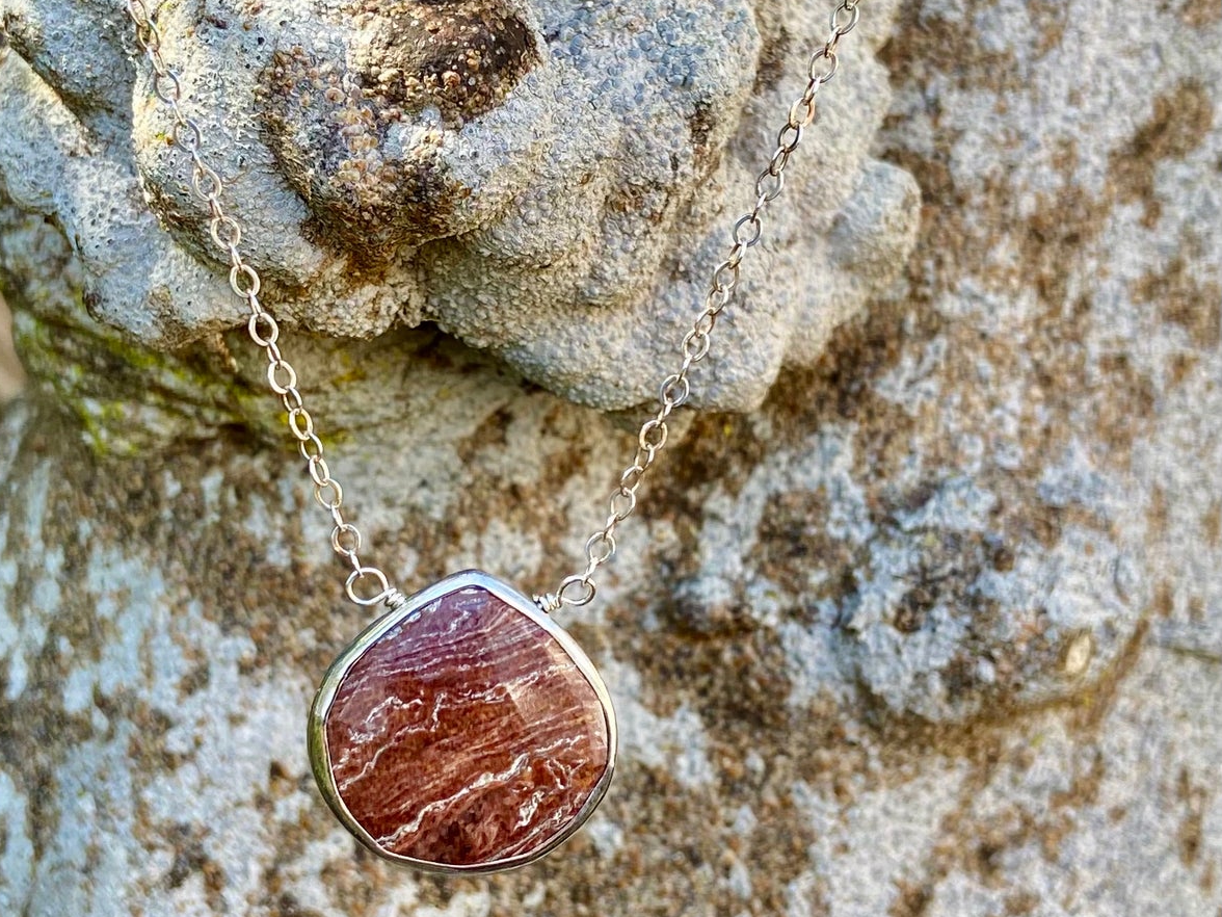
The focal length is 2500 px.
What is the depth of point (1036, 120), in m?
0.194
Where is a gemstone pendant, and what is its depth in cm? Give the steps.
Location: (463, 731)
Edges: (310, 745), (614, 716)
Apparent size = √((614 − 310)² + (745 − 716)²) = 305 px
Actual size ≈ 2.3 cm
Distance = focal length × actual size ÷ apparent size = 2500 × 2.3 ÷ 305 = 18.9 cm
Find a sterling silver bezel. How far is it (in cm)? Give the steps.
Location: (382, 630)
Edges: (310, 748), (603, 688)
Apparent size = √((603 − 310)² + (748 − 688)²) = 299 px
Actual size ≈ 2.2 cm
Distance = focal length × actual size ÷ apparent size = 2500 × 2.2 ÷ 299 = 18.4 cm
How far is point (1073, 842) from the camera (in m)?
0.192
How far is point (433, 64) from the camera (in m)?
0.165
